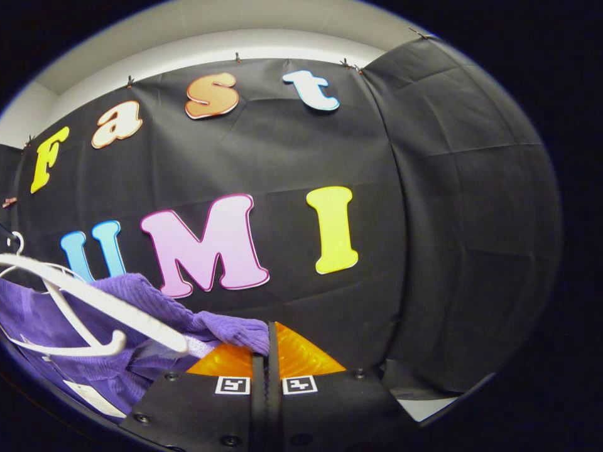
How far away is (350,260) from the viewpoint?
64.8cm

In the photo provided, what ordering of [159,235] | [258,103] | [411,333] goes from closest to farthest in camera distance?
[159,235] → [258,103] → [411,333]

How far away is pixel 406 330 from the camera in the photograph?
2.425 ft

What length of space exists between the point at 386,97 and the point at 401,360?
4.811 ft

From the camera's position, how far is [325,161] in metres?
0.638

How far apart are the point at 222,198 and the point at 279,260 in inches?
10.44

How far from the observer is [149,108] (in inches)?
17.84

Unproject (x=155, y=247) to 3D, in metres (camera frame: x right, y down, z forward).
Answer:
(-0.417, 0.068, 0.468)

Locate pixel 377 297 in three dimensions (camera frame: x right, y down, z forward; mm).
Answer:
(305, 302, 695)

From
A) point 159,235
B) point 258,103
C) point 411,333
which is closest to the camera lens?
point 159,235

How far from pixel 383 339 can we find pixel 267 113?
1.142 meters

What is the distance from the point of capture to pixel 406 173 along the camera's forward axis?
713 millimetres

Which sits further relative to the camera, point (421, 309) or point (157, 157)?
point (421, 309)

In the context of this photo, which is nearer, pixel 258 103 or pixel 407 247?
pixel 258 103

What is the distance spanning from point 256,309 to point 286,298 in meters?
0.098

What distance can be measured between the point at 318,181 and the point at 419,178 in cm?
43.0

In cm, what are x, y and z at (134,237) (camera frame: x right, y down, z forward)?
(-48.8, 3.7, 44.6)

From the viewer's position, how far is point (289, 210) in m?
0.589

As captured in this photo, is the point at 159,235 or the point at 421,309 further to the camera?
the point at 421,309

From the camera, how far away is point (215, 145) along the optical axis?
1.756ft

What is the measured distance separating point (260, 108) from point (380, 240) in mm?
674

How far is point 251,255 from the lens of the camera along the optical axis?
551 mm

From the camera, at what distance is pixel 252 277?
551 millimetres
